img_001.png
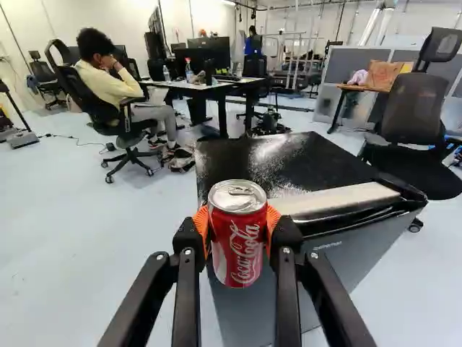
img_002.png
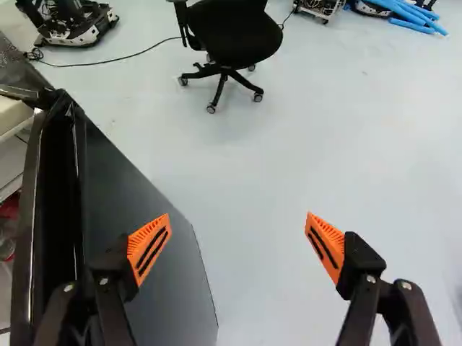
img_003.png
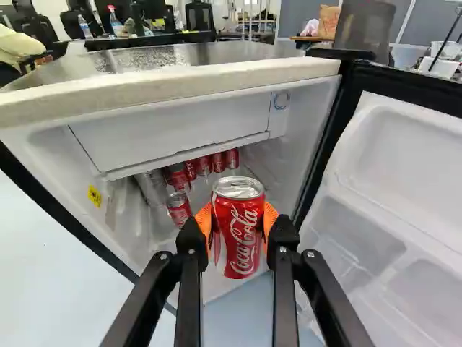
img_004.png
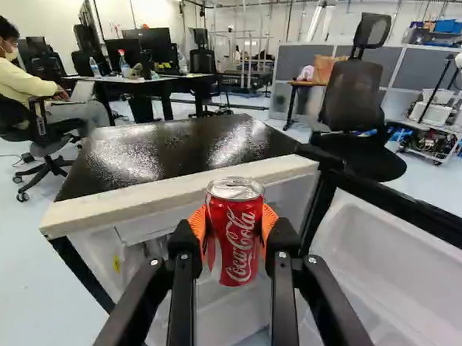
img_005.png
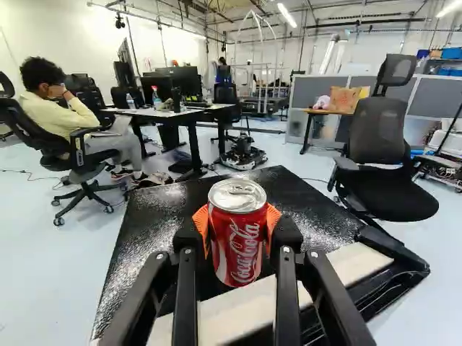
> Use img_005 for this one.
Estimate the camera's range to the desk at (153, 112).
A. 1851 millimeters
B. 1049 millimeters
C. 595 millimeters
A
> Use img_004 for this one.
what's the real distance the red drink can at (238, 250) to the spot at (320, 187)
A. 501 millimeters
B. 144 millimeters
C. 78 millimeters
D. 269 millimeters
D
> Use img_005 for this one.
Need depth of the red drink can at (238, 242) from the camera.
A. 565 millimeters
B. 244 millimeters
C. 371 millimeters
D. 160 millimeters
D
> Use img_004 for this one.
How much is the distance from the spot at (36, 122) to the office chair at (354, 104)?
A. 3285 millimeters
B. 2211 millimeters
B
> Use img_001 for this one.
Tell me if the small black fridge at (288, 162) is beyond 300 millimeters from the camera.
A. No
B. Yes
B
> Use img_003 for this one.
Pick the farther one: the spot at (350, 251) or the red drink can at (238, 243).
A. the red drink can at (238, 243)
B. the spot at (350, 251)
B
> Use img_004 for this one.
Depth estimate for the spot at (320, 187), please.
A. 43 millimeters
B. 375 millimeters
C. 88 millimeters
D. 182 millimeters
B
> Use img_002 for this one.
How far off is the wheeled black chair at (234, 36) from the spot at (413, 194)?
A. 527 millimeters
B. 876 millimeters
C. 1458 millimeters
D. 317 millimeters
C
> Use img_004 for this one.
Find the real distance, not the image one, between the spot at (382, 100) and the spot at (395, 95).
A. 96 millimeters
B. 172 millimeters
B
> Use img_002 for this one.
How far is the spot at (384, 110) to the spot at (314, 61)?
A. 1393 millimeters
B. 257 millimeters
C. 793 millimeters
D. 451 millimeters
C
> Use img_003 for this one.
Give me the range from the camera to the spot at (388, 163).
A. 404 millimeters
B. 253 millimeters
B
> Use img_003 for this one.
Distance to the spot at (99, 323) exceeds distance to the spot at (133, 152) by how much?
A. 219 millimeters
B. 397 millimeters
B
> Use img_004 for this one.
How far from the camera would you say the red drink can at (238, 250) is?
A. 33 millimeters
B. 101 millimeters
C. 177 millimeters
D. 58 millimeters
C
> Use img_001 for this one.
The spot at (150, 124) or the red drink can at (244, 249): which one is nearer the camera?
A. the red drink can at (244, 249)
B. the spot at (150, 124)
A
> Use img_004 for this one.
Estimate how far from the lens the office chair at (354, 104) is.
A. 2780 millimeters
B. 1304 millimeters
B
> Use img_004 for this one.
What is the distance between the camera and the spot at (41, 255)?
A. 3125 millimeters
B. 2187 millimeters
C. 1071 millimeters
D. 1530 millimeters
C
